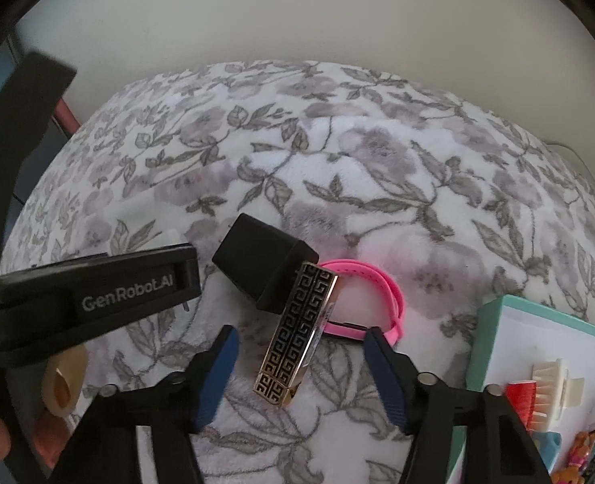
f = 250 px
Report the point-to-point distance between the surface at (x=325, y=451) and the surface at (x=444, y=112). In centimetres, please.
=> 34.3 centimeters
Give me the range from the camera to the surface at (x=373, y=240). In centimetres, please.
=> 15.3 centimeters
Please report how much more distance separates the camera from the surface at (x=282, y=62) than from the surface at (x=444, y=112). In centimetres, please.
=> 9.5 centimeters
